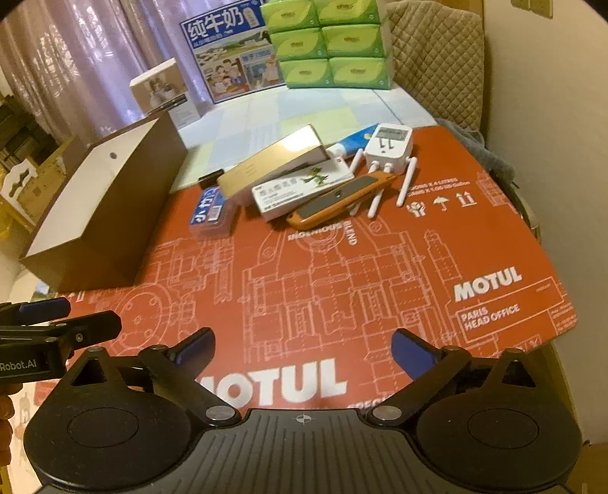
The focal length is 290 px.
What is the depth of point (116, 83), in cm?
116.7
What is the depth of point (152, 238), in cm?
42.3
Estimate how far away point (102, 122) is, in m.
1.333
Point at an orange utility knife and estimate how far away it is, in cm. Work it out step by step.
Position in the image: (357, 189)
Endpoints: (290, 225), (391, 173)
Size in pixels = sqrt((391 - 290)**2 + (225 - 173)**2) = 114 px
Actual size ~ 14.4 cm
Depth = focal length * actual size / size in pixels = 290 * 14.4 / 114 = 36.6 cm
